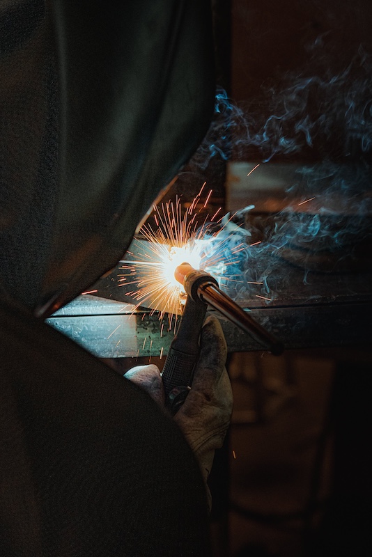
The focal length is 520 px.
The real width of the leather work glove at (200, 398) is roughly 144 mm.
The torch handle at (184, 354) is approximately 39 mm in width.
From the lens, the torch handle at (184, 354) is about 673 mm away.
